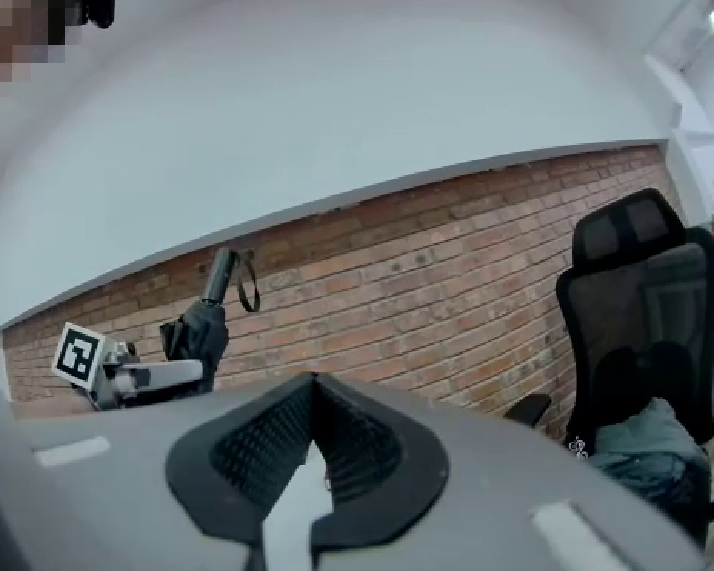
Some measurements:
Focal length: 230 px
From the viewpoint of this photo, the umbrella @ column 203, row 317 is 0.25 metres away.
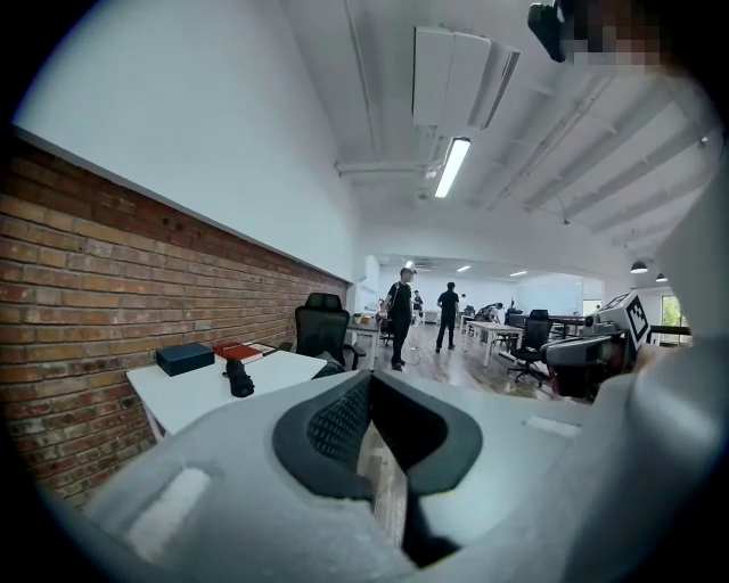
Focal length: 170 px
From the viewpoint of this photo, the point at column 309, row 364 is 0.88 metres away.
